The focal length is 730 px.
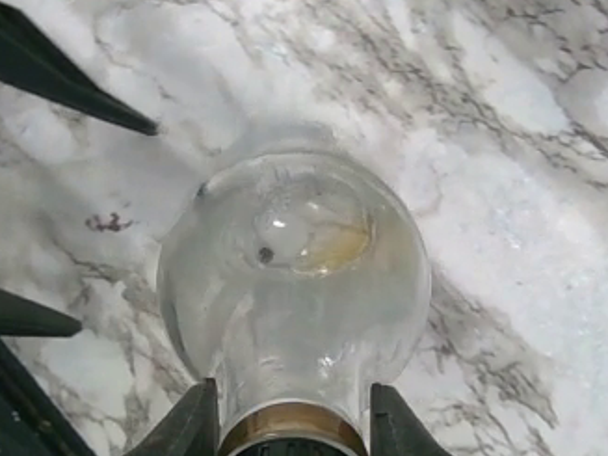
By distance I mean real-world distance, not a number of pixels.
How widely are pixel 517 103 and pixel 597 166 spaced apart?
0.049m

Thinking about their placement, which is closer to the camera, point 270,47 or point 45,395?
point 270,47

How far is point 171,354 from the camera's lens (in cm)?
38.6

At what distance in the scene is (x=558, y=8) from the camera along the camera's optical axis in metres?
0.348

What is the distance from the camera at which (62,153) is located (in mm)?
392

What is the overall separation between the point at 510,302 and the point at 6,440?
0.287 metres

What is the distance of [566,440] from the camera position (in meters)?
0.354

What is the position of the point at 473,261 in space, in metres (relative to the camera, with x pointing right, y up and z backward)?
(0.084, -0.017, -0.359)

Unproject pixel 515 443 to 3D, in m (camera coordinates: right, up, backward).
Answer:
(0.108, -0.110, -0.358)

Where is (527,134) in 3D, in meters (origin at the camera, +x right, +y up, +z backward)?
(0.107, 0.044, -0.352)

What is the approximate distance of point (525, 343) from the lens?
1.168 feet

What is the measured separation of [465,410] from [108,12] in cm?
27.1

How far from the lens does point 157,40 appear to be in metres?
0.380

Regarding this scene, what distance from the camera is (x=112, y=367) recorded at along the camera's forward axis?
392 mm

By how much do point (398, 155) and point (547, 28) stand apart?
90 millimetres

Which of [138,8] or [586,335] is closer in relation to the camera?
[586,335]

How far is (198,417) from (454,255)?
0.258 metres

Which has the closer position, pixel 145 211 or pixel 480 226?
pixel 480 226

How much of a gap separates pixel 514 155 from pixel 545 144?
1.6cm

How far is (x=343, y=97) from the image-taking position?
0.366m

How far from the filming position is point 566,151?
34.9 centimetres
